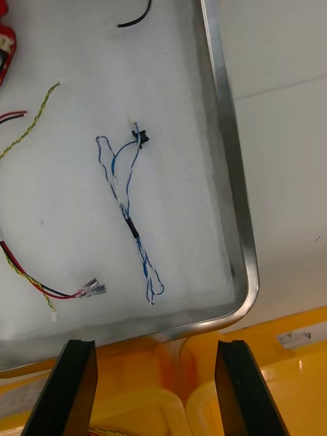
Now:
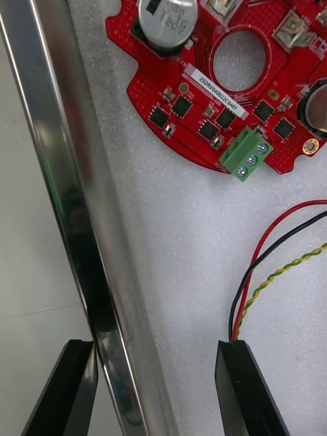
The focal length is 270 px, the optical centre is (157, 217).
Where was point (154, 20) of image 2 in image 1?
out of view
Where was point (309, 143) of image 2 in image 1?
out of view
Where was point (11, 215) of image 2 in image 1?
out of view
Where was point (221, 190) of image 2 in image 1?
out of view
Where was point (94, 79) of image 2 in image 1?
out of view
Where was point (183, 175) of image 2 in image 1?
out of view
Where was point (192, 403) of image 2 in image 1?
out of view
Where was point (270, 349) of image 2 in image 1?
[18, 213]
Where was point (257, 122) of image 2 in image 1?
out of view
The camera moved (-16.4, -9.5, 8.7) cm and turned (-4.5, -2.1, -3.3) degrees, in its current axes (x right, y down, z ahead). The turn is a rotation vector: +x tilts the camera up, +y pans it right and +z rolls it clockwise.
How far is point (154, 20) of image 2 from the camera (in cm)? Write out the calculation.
In image 1: out of view, so can't triangulate
Depth ≈ 7.2 cm
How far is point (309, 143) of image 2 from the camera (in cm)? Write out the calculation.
In image 1: out of view, so can't triangulate
Depth ≈ 10.2 cm
